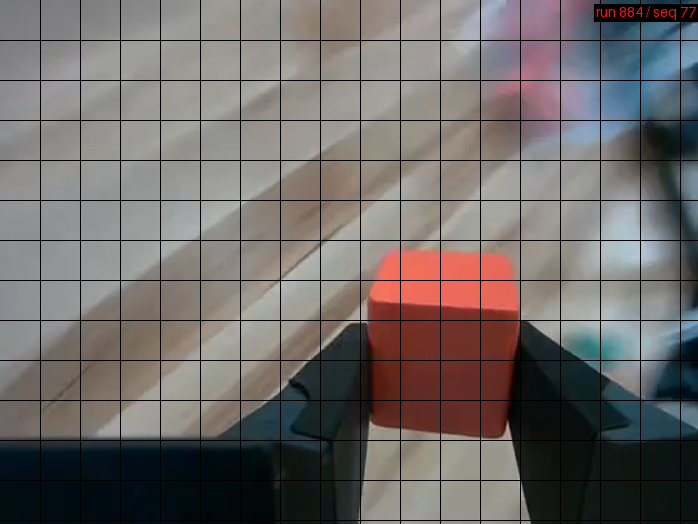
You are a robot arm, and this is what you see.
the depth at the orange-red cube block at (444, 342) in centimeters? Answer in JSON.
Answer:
{"result_cm": 9.1}
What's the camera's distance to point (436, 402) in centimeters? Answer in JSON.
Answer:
{"result_cm": 9.6}
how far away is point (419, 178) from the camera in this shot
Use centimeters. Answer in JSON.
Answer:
{"result_cm": 32.8}
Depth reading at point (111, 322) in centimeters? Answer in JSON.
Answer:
{"result_cm": 21.8}
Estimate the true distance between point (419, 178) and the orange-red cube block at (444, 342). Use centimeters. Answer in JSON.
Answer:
{"result_cm": 25.1}
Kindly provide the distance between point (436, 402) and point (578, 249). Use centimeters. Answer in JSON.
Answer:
{"result_cm": 40.0}
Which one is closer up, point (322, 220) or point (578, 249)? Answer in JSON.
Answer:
{"result": "point (322, 220)"}
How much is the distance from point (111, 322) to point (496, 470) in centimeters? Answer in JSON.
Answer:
{"result_cm": 28.5}
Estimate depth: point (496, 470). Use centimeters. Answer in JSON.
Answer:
{"result_cm": 34.7}
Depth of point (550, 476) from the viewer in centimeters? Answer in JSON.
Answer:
{"result_cm": 7.3}
